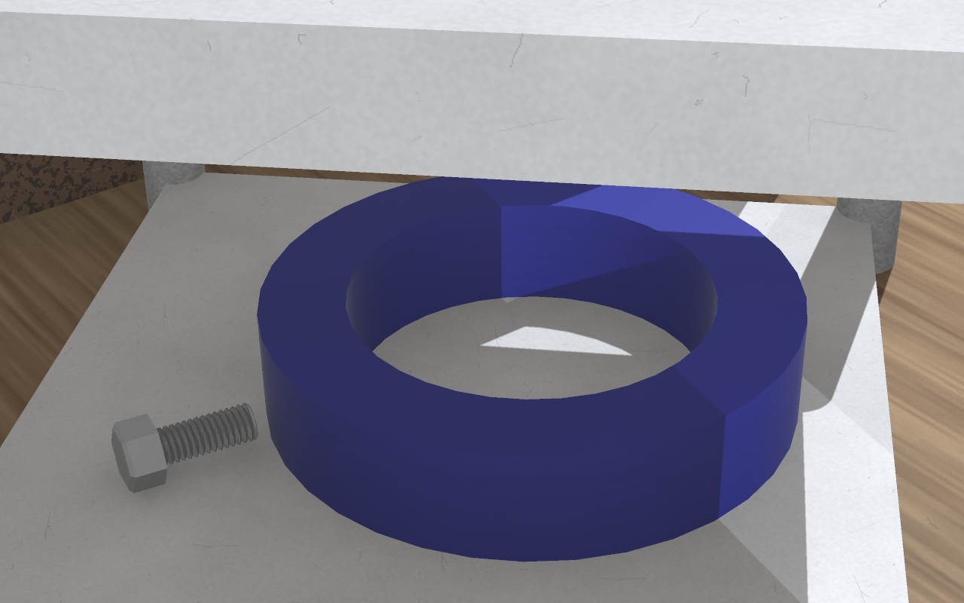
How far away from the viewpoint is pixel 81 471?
347 mm

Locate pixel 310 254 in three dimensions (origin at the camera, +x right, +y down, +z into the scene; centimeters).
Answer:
(-3.7, -1.0, 37.1)

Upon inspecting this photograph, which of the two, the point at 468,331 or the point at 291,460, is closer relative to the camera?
the point at 291,460

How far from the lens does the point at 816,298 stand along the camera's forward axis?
15.72 inches

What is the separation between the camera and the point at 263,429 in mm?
358

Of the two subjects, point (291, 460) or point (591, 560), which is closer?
point (591, 560)

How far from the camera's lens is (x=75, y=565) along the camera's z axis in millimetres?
322

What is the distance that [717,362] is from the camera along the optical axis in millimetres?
334

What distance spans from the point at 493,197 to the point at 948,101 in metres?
0.24

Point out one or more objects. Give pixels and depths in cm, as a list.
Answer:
- bolt (175,443): 34.0 cm

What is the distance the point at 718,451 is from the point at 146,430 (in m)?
0.11

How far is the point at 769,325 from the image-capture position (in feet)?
1.13

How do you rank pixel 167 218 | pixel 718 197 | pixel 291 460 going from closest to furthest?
pixel 291 460, pixel 167 218, pixel 718 197

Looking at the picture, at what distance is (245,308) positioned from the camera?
0.40m

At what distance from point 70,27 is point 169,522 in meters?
0.19

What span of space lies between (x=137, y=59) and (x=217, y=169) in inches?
13.11

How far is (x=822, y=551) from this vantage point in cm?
32.3

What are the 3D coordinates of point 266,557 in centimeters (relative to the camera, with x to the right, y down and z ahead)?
(-4.0, 4.8, 32.4)
